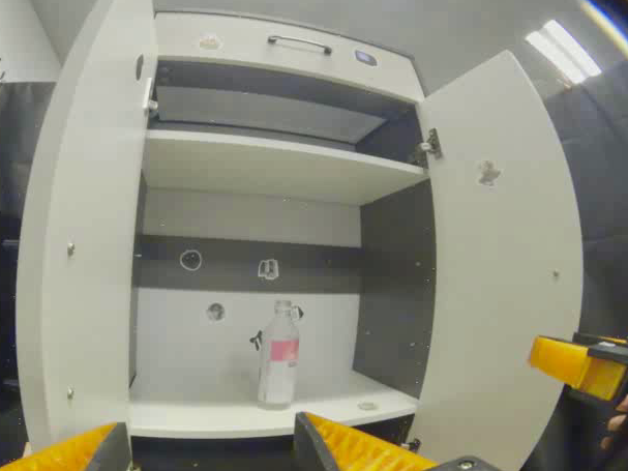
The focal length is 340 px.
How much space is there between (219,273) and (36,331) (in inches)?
22.60

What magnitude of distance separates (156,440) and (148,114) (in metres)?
0.732

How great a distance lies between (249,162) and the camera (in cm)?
53.5

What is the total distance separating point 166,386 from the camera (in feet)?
1.725

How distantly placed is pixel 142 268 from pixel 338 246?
1.481ft

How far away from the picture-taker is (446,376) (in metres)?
0.468

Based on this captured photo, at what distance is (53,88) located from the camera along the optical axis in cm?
80.2

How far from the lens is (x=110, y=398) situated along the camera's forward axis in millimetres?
226

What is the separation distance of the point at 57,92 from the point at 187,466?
2.376 feet

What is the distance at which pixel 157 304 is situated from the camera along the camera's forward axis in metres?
0.610

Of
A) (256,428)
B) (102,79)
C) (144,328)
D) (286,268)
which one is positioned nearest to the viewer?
(102,79)

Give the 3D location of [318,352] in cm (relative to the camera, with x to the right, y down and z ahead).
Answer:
(2.3, 30.6, 73.6)

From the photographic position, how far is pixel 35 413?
0.094 meters

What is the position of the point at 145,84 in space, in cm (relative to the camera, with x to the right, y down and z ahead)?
(-19.8, -23.1, 34.8)

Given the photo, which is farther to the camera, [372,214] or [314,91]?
[372,214]

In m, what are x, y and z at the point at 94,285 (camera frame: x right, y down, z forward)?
(-0.155, 0.040, 0.195)

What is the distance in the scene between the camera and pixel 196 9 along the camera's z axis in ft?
1.541

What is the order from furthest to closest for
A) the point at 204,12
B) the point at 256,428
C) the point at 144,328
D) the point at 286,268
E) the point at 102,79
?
the point at 286,268 > the point at 144,328 > the point at 204,12 > the point at 256,428 > the point at 102,79

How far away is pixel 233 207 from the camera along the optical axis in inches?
27.78

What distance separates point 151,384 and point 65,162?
565mm

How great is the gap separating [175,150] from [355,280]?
1.737 ft

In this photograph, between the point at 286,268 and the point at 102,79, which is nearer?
the point at 102,79

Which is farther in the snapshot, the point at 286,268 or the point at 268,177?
the point at 286,268
